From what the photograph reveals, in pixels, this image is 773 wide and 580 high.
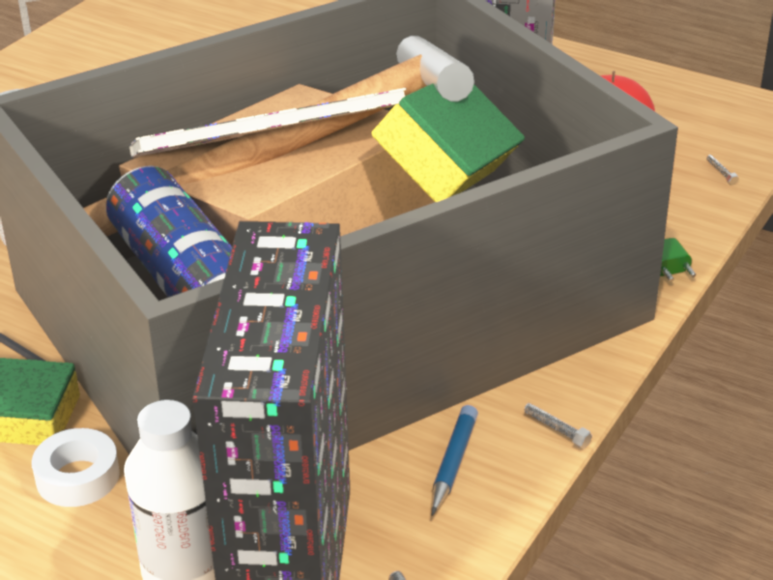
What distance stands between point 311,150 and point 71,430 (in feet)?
0.854

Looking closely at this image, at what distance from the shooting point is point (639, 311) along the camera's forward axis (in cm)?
109.9

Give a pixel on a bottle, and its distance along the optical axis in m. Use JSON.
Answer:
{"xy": [168, 496], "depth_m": 0.849}

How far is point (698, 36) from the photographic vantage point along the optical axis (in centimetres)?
319.9

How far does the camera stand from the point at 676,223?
47.93 inches

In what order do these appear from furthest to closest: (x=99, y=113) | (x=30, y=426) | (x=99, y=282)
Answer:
(x=99, y=113) > (x=30, y=426) > (x=99, y=282)

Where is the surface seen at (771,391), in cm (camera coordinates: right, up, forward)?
(59.5, -15.6, 226.0)

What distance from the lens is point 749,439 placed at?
2174 millimetres

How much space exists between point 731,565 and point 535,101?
3.442 feet

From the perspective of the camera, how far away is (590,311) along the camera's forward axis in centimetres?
106.8

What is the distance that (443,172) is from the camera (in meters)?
0.977

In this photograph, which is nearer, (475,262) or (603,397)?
(475,262)

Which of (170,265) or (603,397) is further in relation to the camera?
(603,397)

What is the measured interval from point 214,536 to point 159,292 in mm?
397

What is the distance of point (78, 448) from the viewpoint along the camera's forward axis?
39.08 inches

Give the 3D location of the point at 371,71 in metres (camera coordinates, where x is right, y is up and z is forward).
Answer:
(-0.012, 0.182, 1.217)

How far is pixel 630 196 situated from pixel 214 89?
13.40 inches

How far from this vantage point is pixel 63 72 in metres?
1.441
